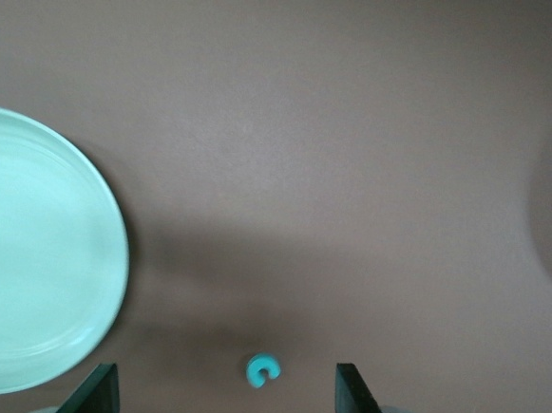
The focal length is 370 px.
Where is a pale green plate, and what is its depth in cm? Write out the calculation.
Location: (35, 241)
Endpoints: (36, 122), (36, 384)
Apparent size = 384 - 122 = 262 px
True size: about 18.5 cm
Distance = focal length * true size / apparent size = 370 * 18.5 / 262 = 26.1 cm
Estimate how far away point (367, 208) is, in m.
0.289
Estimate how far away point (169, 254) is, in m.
0.282
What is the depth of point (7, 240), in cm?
26.6
